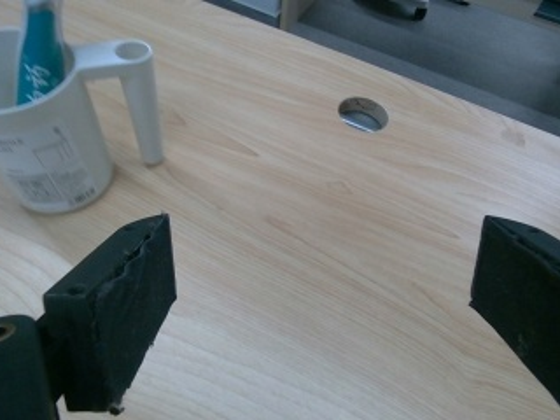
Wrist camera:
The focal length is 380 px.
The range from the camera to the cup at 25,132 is 21 centimetres.
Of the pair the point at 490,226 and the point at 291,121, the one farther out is the point at 291,121.
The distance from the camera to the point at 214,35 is 42 centimetres.
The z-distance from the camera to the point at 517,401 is 23 centimetres.
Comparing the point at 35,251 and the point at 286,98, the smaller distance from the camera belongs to the point at 35,251.
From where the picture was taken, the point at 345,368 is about 23 centimetres away.
